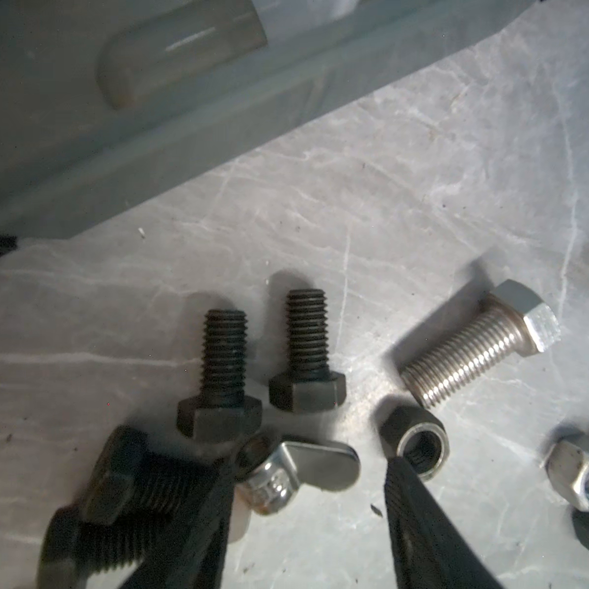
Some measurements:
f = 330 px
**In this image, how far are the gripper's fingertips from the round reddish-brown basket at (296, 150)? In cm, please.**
I don't see the round reddish-brown basket anywhere in the frame.

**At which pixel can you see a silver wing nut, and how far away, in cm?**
(284, 474), 10.1 cm

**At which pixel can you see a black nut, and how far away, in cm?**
(414, 442), 12.2 cm

